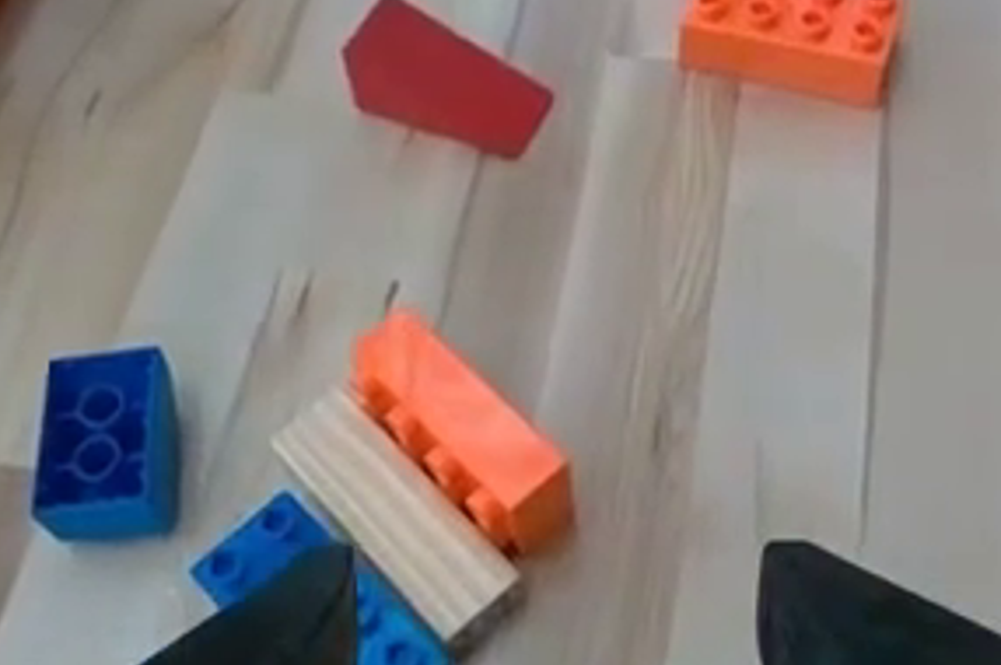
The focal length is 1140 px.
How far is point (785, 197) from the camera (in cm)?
34.1
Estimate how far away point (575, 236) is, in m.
0.344
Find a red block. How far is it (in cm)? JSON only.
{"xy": [428, 78], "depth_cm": 36.4}
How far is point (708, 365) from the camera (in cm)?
31.6
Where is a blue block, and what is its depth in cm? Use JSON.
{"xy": [103, 498], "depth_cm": 30.3}
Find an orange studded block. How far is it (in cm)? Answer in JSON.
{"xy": [428, 397], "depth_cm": 28.7}
